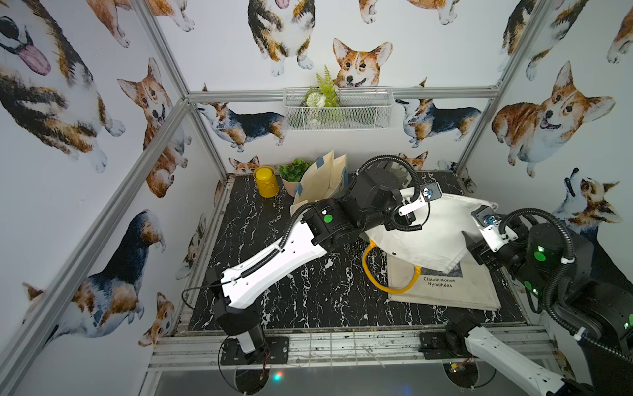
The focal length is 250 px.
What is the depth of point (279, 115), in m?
1.02
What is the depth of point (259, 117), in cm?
102.4
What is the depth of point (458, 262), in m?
0.65
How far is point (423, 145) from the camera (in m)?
1.16
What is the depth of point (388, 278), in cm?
88.5
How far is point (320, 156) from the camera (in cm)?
96.5
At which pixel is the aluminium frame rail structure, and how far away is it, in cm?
(383, 353), 75.4 cm
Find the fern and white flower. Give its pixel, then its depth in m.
(318, 98), 0.840 m
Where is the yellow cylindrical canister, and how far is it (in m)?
(267, 184), 1.081 m
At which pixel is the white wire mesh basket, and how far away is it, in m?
(358, 109), 0.863 m
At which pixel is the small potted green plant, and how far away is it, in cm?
(291, 174), 104.5 cm
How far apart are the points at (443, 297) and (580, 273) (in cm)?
53.8
